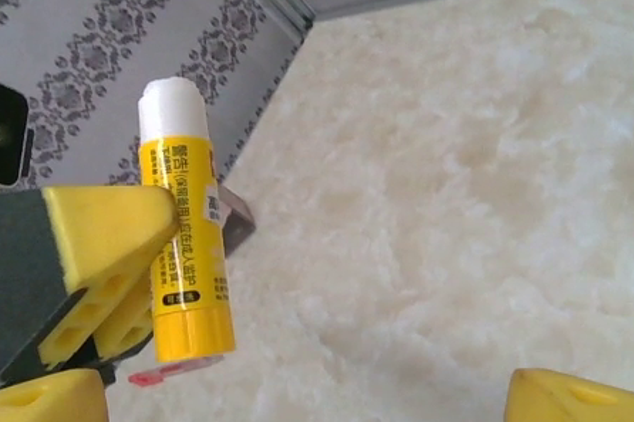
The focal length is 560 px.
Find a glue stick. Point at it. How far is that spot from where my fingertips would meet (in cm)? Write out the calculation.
Where the fingertips would meet: pixel (306, 397), depth ≈ 9.3 cm
Glue stick: pixel (191, 304), depth ≈ 17.1 cm
Ahead = object depth - fingertip depth = 17.1 - 9.3 = 7.8 cm
Right of the fingertips ≈ -3.5 cm
Down from the fingertips ≈ 0.1 cm
Total distance = sqrt(ahead^2 + right^2 + down^2) = sqrt(7.8^2 + (-3.5)^2 + 0.1^2) = 8.5 cm
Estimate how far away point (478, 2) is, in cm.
58.5
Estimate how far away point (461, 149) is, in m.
0.49
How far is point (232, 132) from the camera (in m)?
0.83
